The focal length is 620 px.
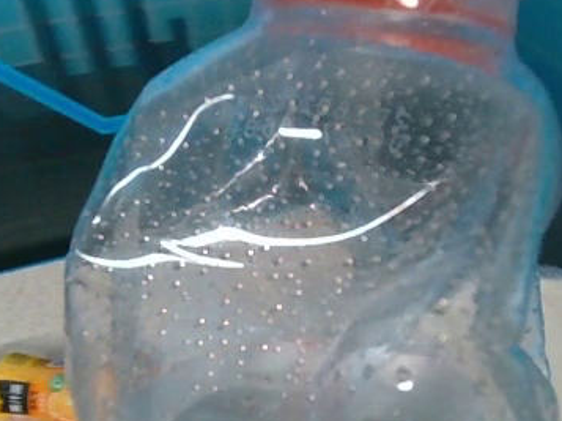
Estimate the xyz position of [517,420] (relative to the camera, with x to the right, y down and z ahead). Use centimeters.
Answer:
(2.4, 2.1, 6.0)

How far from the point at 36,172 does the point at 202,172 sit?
2.125 ft

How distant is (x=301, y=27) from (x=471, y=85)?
0.079 feet

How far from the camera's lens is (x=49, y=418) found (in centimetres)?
52.3

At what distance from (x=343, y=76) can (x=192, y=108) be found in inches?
0.81

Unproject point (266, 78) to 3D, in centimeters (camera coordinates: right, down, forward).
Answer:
(-0.2, -1.8, 8.3)

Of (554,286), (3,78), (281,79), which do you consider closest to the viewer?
(281,79)

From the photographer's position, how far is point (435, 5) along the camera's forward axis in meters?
0.080

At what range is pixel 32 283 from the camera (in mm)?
699

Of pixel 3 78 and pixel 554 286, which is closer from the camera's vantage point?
pixel 554 286

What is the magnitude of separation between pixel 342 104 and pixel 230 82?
0.051 feet

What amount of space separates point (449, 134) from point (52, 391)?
1.687 ft

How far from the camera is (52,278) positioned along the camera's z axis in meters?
0.703

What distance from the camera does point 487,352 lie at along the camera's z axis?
2.48 inches

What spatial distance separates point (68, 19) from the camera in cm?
59.4

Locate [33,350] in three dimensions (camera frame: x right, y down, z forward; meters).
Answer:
(-0.249, 0.142, 0.625)

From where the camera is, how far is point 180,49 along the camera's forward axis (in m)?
0.641

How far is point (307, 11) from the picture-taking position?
0.083 metres

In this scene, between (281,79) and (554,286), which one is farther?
(554,286)

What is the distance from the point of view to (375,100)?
0.081m

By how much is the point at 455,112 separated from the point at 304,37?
0.074 feet

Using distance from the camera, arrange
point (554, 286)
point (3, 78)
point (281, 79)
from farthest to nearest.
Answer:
point (3, 78) > point (554, 286) > point (281, 79)

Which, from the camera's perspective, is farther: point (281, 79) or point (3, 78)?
point (3, 78)
